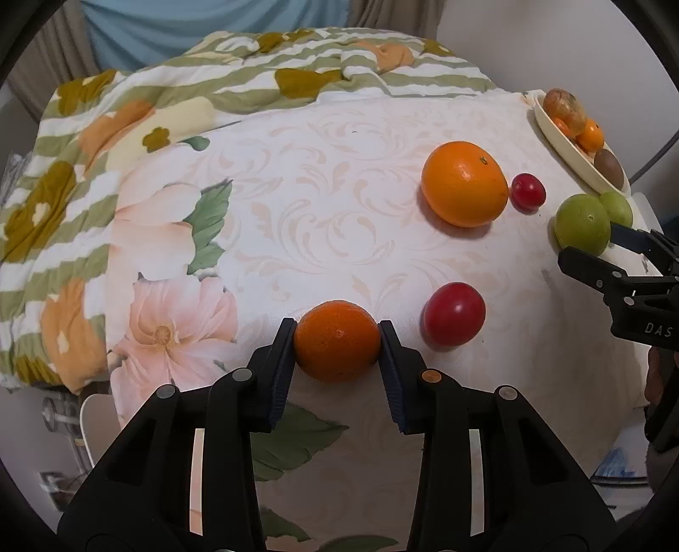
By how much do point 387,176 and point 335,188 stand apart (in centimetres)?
3.9

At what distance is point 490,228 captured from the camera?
16.1cm

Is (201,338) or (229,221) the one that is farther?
(229,221)

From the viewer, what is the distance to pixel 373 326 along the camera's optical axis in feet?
0.339

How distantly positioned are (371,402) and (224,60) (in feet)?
3.070

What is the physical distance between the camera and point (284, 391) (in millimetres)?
82

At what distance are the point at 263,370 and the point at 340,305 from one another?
41 mm

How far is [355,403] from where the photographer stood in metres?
0.113

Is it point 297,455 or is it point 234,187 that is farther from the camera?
point 234,187

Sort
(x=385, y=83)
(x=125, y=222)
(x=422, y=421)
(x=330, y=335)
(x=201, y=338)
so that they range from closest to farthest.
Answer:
(x=422, y=421)
(x=330, y=335)
(x=201, y=338)
(x=125, y=222)
(x=385, y=83)

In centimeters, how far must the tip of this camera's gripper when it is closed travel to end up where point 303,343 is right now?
3.6

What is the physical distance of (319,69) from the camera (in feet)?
1.907

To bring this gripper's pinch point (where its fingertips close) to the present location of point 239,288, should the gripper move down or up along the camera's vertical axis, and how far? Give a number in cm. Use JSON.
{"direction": "up", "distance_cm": 1.9}

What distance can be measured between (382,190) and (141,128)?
585 millimetres

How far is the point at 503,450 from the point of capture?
0.141 ft

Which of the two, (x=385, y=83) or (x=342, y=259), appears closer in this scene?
(x=342, y=259)

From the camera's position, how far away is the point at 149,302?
12.6cm

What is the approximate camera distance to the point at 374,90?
444mm

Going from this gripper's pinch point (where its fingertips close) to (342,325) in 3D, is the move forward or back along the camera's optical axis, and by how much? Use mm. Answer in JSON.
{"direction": "back", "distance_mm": 33}

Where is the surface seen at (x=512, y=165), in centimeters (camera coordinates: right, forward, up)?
(16.5, 19.6, 8.9)

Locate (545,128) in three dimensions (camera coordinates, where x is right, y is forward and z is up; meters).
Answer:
(0.258, 0.217, 0.163)

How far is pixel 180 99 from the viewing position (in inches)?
19.79

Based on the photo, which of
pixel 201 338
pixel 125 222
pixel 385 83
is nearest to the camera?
pixel 201 338

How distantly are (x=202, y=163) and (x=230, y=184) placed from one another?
0.128ft

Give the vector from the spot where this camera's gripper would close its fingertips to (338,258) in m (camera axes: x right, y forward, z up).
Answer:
(0.000, 0.015, 0.036)

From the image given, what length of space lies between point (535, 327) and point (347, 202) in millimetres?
150

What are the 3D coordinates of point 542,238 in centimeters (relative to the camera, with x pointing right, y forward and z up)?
(16.3, 16.2, 1.7)
